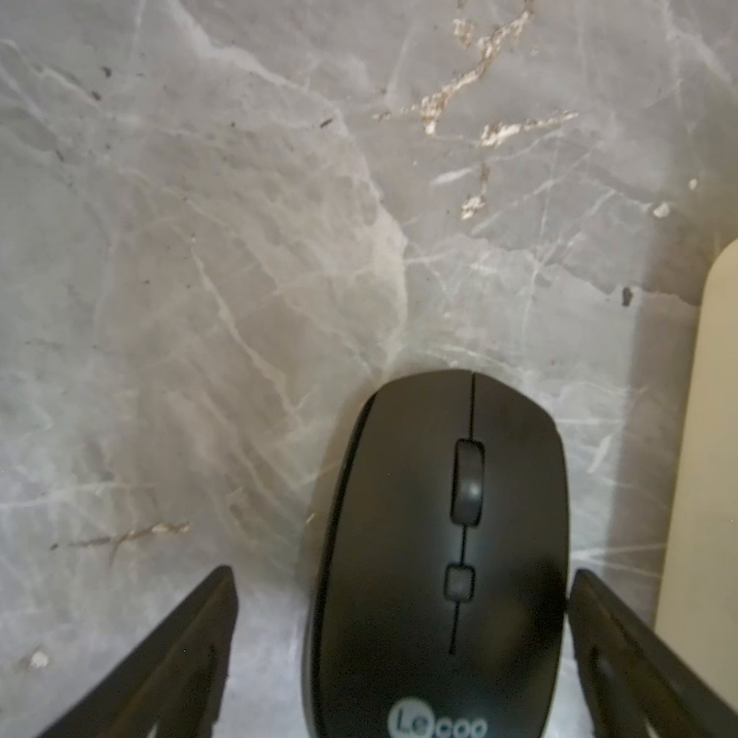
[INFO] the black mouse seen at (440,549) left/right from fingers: right: 1 cm
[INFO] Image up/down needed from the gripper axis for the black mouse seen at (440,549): up
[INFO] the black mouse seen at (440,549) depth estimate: 9 cm
